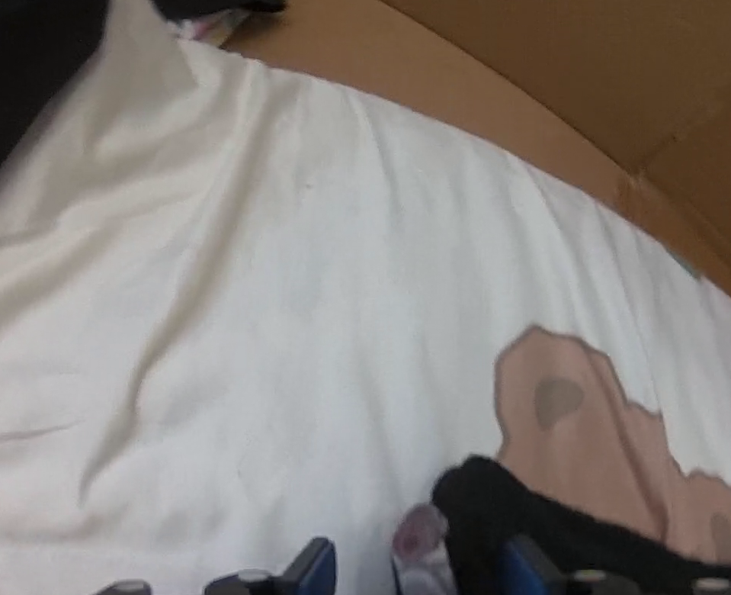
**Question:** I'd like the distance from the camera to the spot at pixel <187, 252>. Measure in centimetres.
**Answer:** 19.1 cm

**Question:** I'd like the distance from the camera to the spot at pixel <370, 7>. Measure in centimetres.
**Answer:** 31.3 cm

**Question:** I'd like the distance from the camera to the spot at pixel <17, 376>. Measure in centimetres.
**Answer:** 15.3 cm

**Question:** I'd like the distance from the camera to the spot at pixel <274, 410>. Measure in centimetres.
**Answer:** 17.9 cm

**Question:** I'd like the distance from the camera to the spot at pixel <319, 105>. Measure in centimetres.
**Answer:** 24.1 cm

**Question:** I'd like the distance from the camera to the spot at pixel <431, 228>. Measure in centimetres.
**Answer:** 23.3 cm

